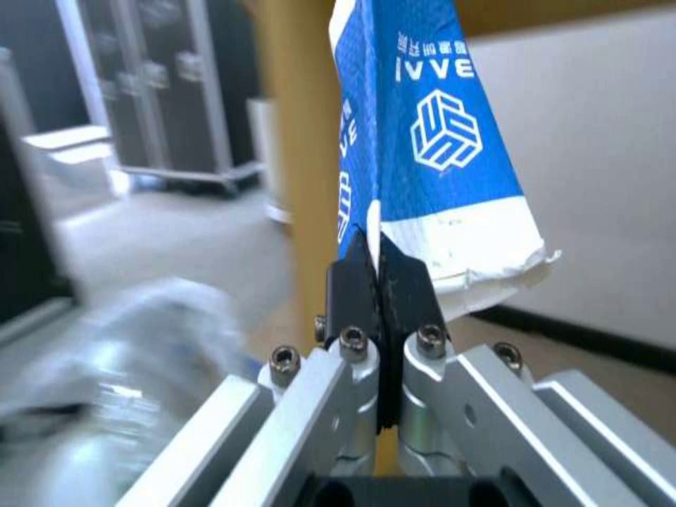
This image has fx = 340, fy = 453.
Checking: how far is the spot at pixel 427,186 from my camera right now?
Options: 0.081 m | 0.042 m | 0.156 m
0.156 m
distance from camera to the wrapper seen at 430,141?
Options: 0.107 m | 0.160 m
0.160 m
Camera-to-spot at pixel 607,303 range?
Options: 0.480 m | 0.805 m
0.805 m
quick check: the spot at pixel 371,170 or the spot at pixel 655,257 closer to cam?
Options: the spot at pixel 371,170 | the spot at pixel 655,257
the spot at pixel 371,170
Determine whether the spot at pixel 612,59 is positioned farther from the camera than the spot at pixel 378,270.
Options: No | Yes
Yes
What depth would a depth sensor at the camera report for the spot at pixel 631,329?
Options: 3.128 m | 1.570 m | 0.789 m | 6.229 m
0.789 m
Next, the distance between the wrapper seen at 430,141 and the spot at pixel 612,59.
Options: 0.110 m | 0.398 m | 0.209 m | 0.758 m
0.758 m
